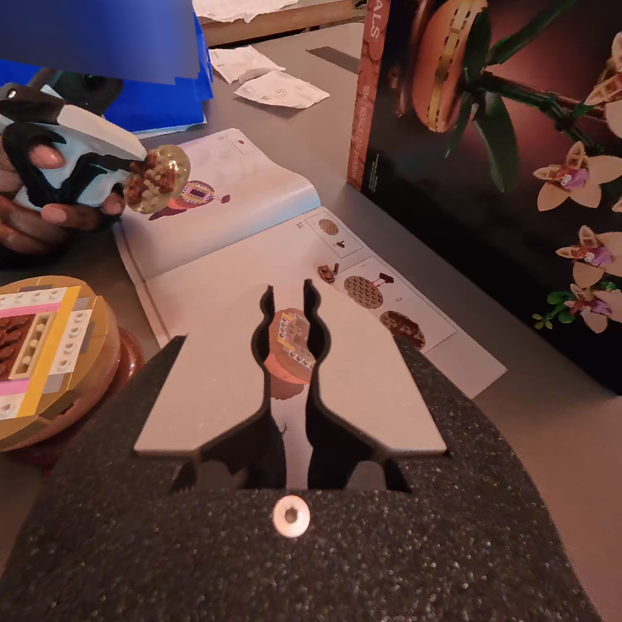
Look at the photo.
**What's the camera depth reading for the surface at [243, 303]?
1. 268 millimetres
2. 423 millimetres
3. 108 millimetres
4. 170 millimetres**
3.

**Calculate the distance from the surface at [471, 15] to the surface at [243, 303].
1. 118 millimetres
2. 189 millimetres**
2.

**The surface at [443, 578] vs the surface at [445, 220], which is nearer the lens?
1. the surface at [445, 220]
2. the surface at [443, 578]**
2.

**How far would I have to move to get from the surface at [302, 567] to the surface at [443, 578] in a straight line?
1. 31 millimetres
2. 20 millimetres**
2.

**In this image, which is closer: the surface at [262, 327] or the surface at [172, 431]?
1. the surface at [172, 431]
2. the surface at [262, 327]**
1.

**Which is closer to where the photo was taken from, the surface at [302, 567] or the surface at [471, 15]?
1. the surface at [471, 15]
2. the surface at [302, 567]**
2.

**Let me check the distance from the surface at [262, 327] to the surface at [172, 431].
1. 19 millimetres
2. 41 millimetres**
2.

